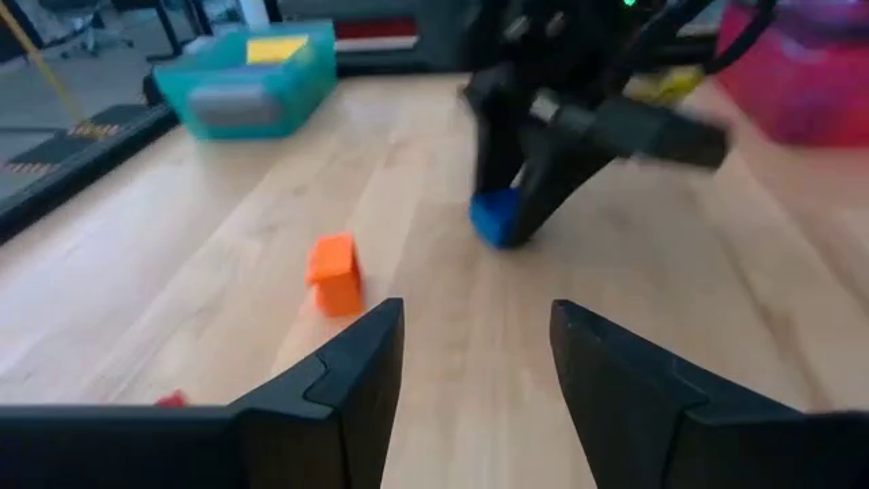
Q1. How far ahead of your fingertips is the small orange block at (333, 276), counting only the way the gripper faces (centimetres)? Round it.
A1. ~11 cm.

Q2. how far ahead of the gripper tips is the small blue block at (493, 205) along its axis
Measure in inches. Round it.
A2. ~7 in.

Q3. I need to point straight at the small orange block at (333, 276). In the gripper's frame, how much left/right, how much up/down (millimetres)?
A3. 63 mm left and 33 mm down.

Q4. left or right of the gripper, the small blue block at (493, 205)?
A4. Right.

